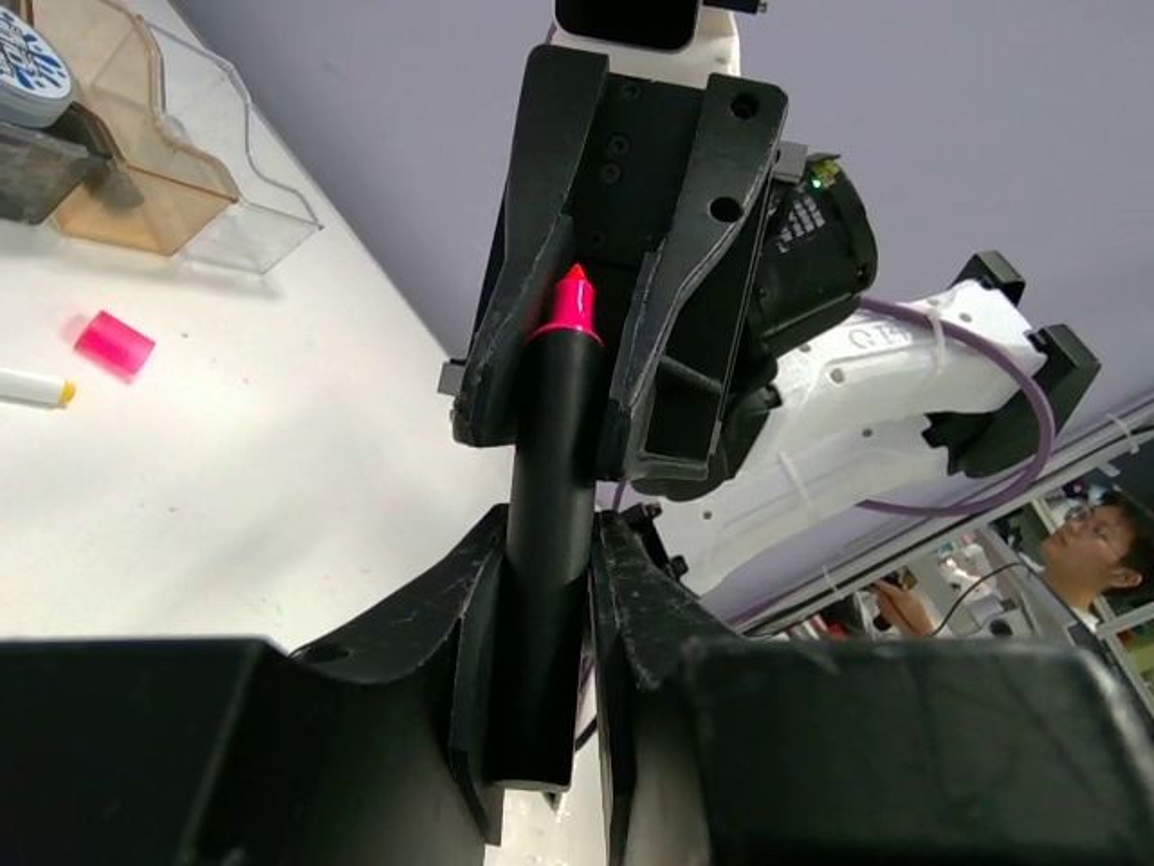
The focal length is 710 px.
Prompt: check: width of the marker at (559,401) < 3 centimetres?
Response: yes

